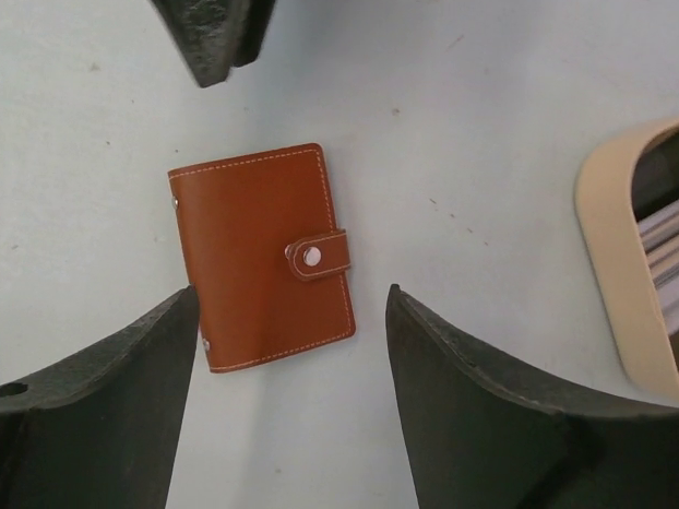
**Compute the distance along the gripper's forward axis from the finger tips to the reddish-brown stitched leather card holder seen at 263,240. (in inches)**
2.7in

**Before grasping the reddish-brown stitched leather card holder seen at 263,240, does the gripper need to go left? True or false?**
true

